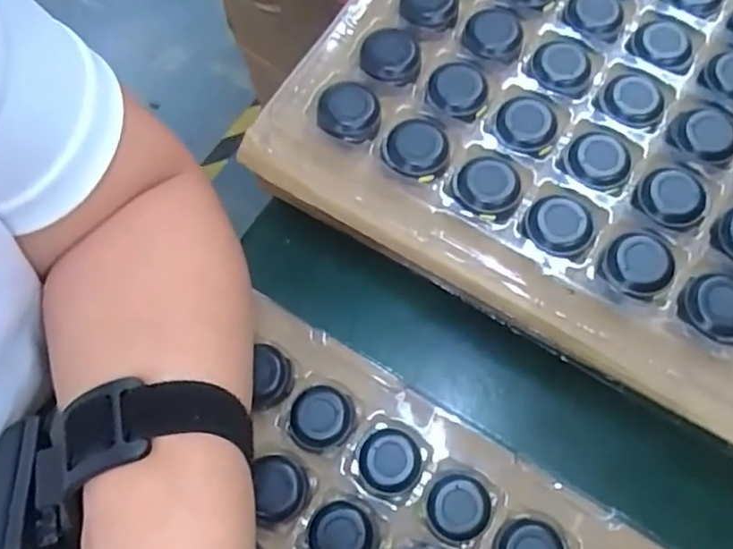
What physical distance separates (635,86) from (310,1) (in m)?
0.484

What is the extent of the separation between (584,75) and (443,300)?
0.129 m

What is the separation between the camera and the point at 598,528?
11.17 inches

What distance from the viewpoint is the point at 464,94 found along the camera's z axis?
304 millimetres

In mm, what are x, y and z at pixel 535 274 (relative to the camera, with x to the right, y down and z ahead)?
(72, 0, 277)

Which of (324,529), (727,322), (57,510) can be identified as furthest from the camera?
(324,529)

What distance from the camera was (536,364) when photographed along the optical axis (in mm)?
322

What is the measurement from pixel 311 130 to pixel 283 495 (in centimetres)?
16.4

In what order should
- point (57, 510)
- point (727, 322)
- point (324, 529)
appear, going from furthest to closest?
point (324, 529) → point (727, 322) → point (57, 510)

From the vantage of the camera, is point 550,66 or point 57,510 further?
point 550,66

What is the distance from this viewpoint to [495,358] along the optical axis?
32.5cm

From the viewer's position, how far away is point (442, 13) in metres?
0.319

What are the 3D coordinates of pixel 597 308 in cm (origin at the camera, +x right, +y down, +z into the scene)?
(9.6, 1.4, 27.0)

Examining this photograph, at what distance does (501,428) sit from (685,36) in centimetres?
20.9

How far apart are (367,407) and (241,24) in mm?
673

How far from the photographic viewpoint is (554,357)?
322mm

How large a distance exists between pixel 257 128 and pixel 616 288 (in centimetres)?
17.9

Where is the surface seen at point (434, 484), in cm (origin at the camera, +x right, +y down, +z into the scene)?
(3.0, 9.4, 29.2)

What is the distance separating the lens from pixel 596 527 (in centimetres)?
28.4

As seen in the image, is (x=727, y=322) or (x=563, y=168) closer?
(x=727, y=322)

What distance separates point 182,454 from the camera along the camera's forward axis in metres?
0.219

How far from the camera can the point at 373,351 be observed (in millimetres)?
327

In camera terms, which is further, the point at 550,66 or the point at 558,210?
the point at 550,66
